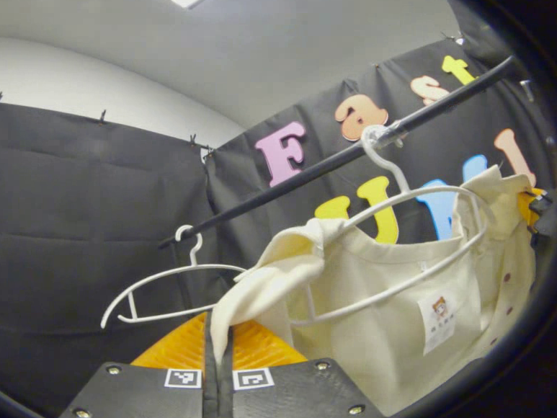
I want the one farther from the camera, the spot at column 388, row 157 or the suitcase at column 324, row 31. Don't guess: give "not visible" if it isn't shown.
not visible
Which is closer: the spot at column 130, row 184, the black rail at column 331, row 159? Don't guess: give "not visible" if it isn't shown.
black rail at column 331, row 159
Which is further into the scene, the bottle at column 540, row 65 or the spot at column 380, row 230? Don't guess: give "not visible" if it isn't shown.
not visible
